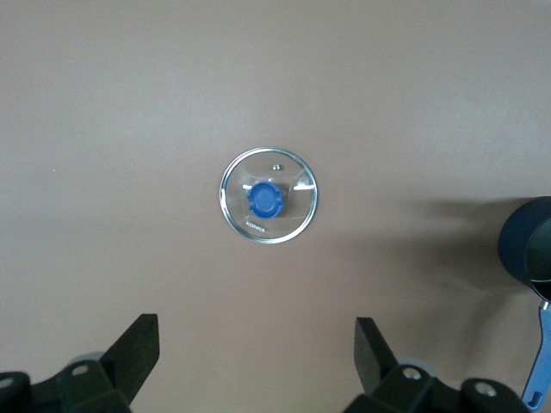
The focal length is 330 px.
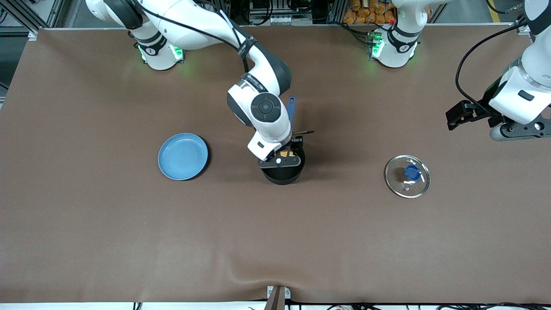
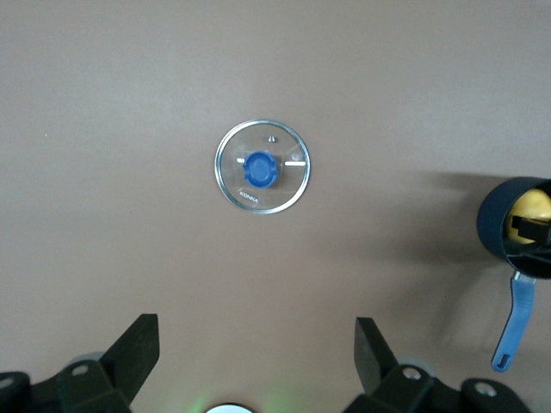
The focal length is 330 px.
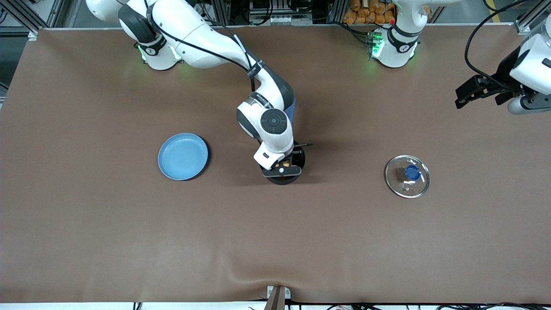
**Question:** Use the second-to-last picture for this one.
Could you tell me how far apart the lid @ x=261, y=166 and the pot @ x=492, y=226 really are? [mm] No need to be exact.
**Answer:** 403

